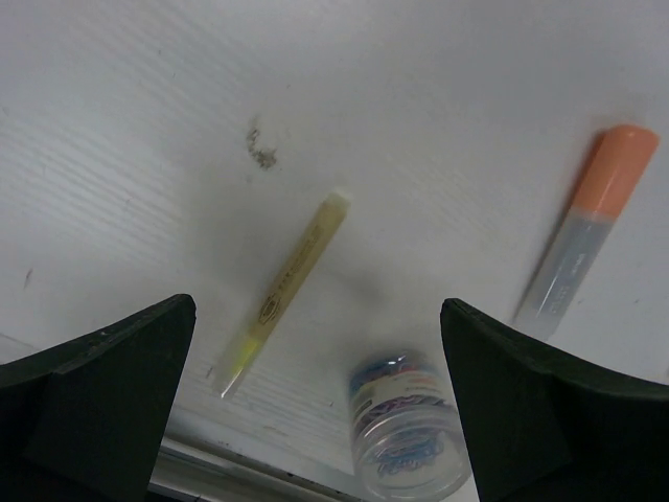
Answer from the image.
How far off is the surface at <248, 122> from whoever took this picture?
17.1 cm
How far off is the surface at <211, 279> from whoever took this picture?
19.6 cm
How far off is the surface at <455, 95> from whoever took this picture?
18.0 cm
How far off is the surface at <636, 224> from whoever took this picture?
22.2 cm
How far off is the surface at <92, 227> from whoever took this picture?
17.8 cm
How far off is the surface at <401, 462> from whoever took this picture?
19.9 cm
